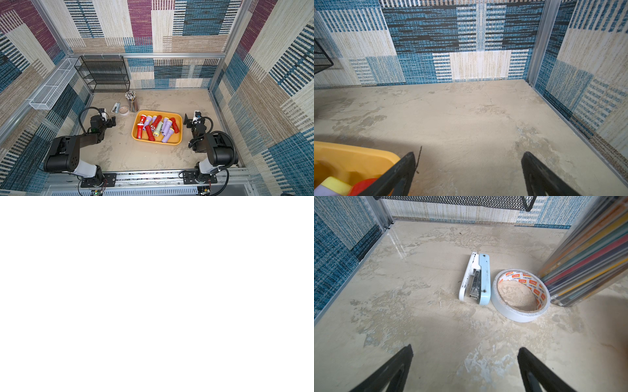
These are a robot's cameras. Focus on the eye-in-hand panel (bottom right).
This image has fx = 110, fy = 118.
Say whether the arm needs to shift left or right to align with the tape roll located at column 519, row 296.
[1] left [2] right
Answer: [2]
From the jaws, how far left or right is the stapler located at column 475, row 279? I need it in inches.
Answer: Right 0.6 inches
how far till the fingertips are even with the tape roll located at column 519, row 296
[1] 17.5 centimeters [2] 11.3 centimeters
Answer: [2]
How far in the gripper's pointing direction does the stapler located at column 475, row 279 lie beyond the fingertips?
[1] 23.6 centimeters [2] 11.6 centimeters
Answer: [2]
